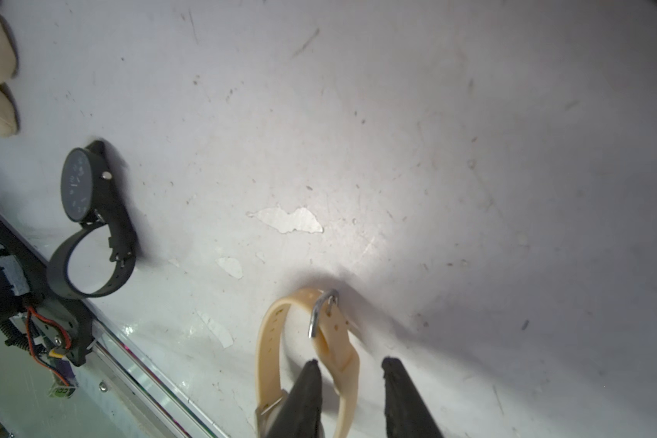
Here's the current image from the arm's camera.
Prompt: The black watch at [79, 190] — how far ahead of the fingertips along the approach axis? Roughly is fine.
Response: approximately 8 centimeters

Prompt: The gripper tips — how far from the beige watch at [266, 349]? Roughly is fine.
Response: approximately 5 centimeters

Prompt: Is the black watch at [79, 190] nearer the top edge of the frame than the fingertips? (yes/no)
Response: yes

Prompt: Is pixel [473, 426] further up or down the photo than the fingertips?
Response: down

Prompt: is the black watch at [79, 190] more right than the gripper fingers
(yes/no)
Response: no

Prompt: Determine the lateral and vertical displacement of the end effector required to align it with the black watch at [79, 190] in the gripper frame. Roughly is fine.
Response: 16 centimeters to the left, 4 centimeters up

